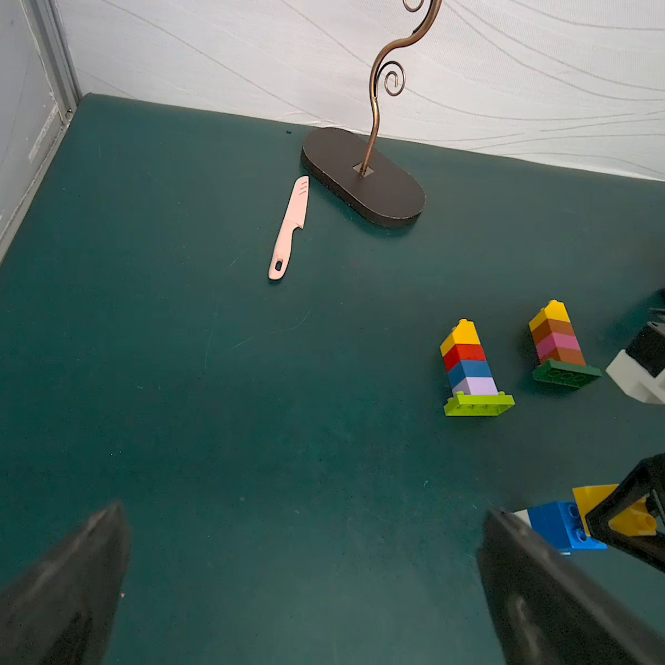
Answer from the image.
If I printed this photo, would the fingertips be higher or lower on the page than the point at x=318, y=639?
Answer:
In the photo, the fingertips appear higher than the point at x=318, y=639.
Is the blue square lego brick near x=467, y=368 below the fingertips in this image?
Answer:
No.
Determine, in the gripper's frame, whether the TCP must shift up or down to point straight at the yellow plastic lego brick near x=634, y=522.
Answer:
Go down.
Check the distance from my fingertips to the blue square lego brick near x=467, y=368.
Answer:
349 mm, roughly.
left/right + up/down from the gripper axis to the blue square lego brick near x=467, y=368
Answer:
Move 174 mm to the right and 132 mm down.
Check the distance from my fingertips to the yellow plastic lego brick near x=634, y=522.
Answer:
294 mm, roughly.
